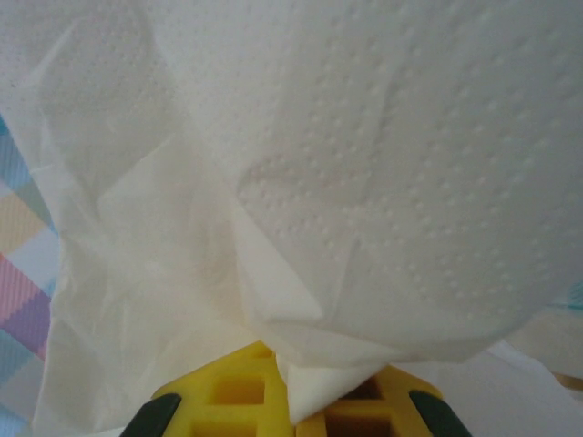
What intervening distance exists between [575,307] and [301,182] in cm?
71.5

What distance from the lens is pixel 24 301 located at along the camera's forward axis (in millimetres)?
666

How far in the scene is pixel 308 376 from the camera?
5.8 cm

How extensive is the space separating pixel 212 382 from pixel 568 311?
69.7 centimetres

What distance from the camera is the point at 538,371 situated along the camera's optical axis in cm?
46.5

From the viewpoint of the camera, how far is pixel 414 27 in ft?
0.124

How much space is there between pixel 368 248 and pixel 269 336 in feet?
0.074

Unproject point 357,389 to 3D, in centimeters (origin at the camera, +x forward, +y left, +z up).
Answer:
(6.9, -1.4, -3.3)

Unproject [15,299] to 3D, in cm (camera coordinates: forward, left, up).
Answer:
(65.5, 50.3, -14.7)

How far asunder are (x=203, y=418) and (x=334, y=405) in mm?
21

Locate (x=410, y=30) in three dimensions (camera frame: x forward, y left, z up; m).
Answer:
(0.038, -0.013, 0.020)

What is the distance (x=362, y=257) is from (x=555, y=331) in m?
0.670

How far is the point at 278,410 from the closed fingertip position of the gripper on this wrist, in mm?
35

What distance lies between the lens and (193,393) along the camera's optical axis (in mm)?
63

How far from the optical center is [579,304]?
57.0 centimetres

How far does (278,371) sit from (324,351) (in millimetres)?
18

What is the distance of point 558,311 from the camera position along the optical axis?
577 millimetres

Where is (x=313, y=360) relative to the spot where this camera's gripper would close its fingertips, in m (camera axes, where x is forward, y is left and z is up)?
(-0.036, -0.003, 0.013)

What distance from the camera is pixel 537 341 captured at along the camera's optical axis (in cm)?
55.4

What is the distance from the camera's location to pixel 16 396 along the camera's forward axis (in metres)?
0.658
